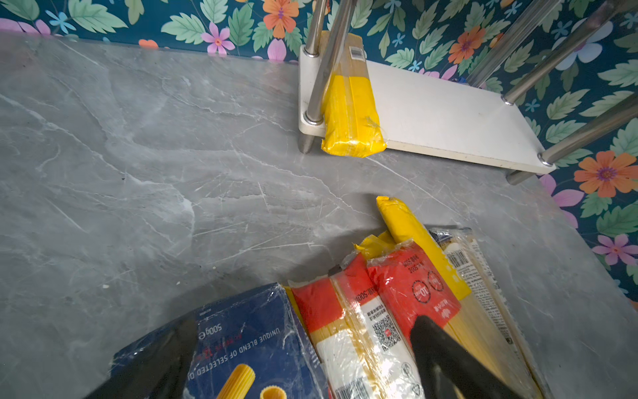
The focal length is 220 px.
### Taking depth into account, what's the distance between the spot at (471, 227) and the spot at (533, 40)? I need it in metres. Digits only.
0.521

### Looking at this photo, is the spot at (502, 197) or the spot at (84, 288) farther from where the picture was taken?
spot at (502, 197)

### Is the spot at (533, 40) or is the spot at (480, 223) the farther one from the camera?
spot at (533, 40)

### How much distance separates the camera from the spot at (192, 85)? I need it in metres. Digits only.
0.395

